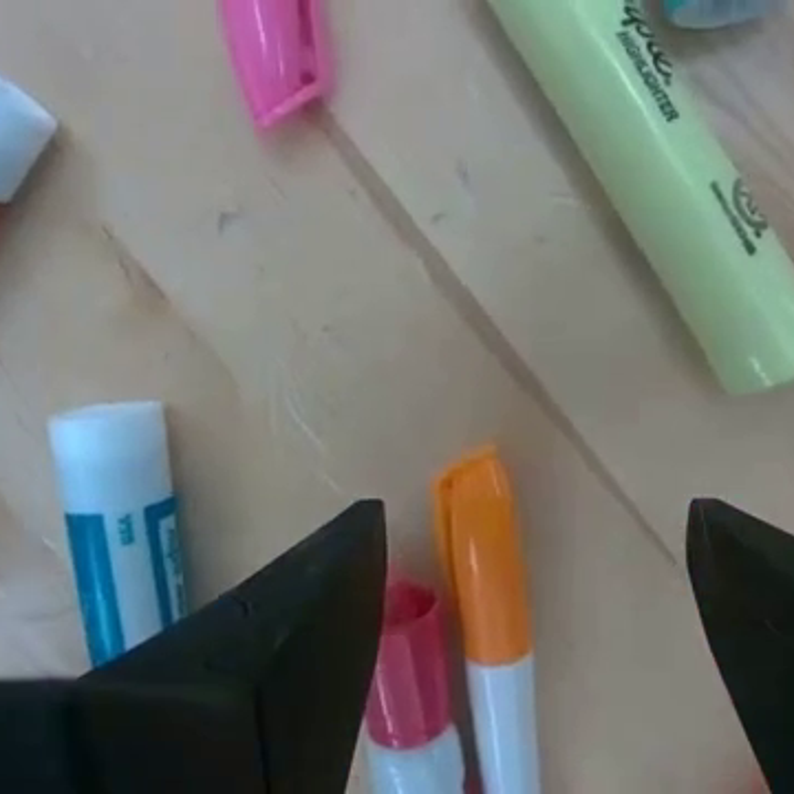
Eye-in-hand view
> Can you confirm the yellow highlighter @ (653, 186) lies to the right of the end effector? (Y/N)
Y
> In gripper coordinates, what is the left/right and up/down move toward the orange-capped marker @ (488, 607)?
You'd move 0.7 centimeters to the left and 2.0 centimeters down.
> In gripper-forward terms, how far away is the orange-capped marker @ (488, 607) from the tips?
Approximately 0.6 centimeters.
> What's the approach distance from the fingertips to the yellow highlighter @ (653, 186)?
1.6 centimeters more.
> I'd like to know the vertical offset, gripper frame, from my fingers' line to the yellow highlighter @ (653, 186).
Should be 4.8 centimeters up.
